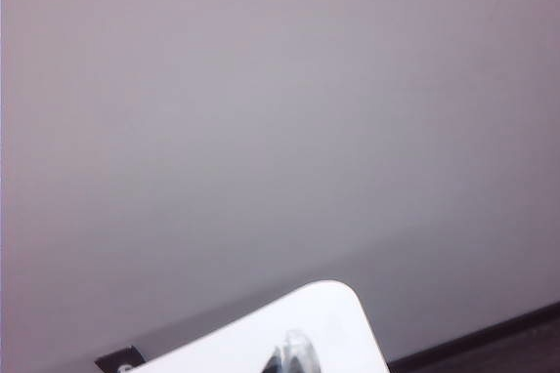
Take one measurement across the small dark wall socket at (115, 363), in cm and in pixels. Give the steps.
Actual size ≈ 9.2 cm
Edge pixels: (100, 369), (140, 354)
Size in the image = √((140 − 100)² + (369 − 354)²) = 43 px
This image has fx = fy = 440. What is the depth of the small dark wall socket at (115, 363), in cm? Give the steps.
Distance = focal length × actual size / size in the image = 440 × 9.2 / 43 = 94.1 cm
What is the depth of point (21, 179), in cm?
73.1
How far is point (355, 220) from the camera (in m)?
0.912
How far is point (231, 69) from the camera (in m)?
0.704
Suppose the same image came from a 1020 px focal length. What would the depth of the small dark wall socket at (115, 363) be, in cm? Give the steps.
Distance = focal length × actual size / size in the image = 1020 × 9.2 / 43 = 218.2 cm
